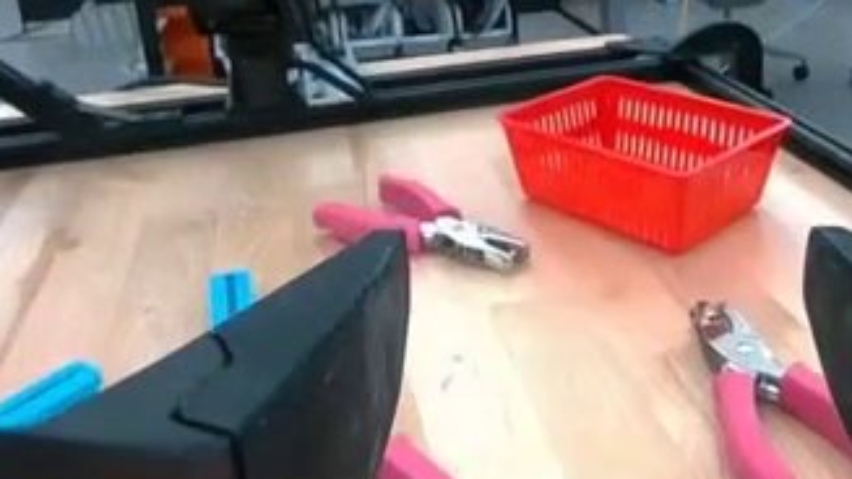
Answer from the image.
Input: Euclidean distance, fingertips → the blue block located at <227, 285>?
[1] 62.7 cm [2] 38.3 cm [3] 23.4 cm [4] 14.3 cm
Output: 2
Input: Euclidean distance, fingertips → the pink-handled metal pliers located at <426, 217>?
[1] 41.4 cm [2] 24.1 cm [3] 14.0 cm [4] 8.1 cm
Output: 1
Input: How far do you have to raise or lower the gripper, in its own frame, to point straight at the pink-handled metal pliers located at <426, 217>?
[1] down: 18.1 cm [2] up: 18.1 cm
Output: 1
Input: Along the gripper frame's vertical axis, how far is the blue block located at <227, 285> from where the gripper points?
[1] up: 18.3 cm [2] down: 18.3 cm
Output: 2
